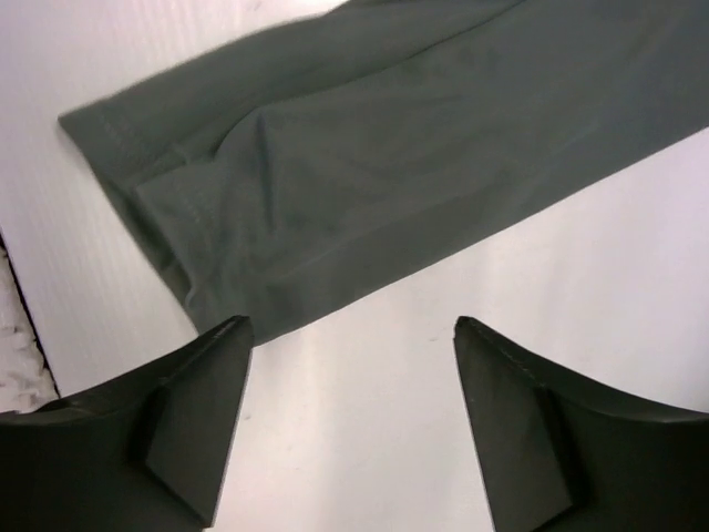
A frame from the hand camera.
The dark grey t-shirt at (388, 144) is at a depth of 228 millimetres.
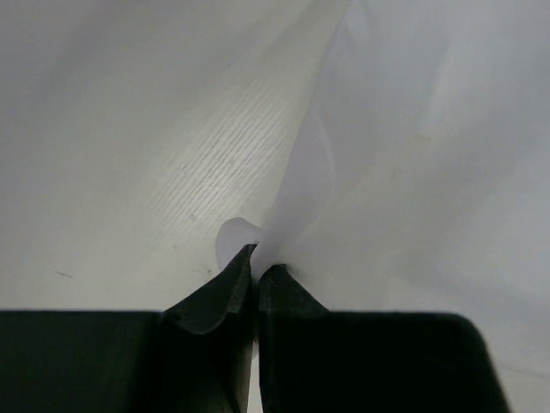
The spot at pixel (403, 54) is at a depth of 247 millimetres.
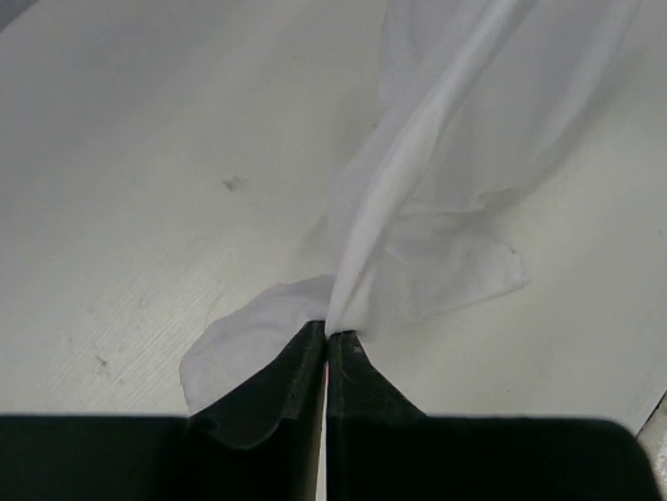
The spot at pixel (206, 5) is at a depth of 493 millimetres.
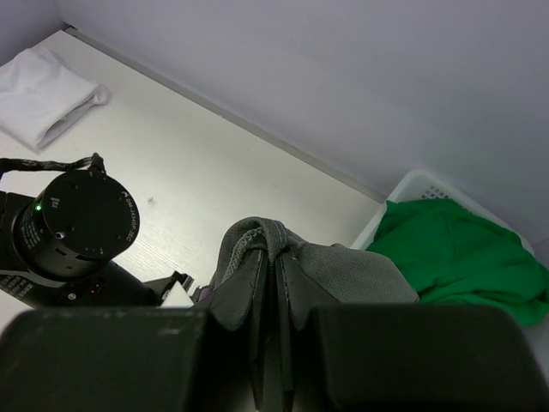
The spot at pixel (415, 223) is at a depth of 592 millimetres.
